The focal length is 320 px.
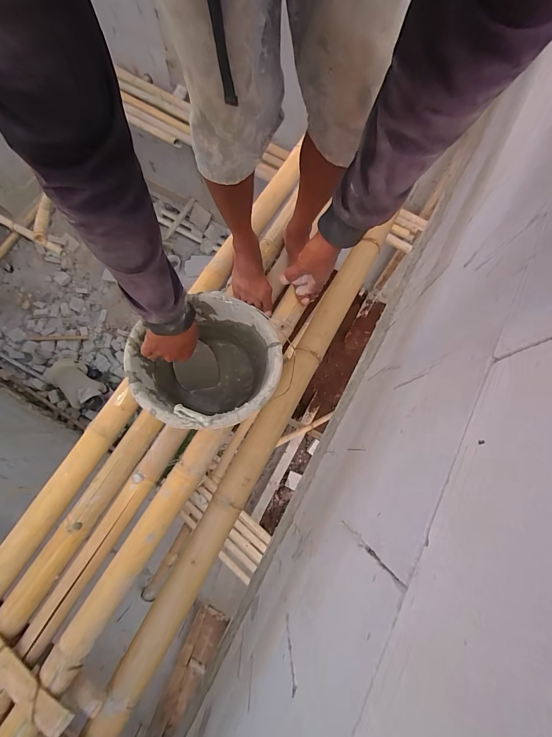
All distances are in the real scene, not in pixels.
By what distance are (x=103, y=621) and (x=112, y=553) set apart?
121 millimetres

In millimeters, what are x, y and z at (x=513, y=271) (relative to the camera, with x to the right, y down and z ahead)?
(382, -157, 511)

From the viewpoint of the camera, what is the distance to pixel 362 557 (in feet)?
1.717

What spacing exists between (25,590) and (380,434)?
0.809 meters

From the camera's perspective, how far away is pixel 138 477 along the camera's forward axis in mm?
711

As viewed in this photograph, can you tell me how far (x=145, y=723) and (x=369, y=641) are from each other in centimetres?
164.2

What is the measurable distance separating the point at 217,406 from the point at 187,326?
290mm

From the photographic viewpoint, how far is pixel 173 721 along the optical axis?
4.612ft

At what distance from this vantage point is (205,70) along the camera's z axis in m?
0.375

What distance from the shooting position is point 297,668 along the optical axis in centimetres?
55.0

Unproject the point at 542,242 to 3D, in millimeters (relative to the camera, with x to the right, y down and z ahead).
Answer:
(401, -191, 479)

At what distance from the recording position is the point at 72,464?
2.297 ft

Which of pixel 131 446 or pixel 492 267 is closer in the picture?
pixel 492 267

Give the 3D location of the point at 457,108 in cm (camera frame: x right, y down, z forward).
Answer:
(16.2, -23.4, 28.1)

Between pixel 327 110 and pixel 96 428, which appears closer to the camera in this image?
pixel 327 110

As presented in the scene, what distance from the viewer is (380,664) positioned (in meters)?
0.358

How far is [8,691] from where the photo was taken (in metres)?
0.602

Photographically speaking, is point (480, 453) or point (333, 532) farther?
point (333, 532)

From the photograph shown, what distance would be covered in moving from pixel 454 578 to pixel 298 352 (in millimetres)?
627

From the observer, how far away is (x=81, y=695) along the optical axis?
2.072 ft

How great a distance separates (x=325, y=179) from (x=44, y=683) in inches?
43.83

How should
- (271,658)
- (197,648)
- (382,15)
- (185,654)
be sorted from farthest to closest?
(197,648) → (185,654) → (271,658) → (382,15)

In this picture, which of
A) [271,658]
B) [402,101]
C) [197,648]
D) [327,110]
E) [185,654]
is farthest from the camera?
[197,648]
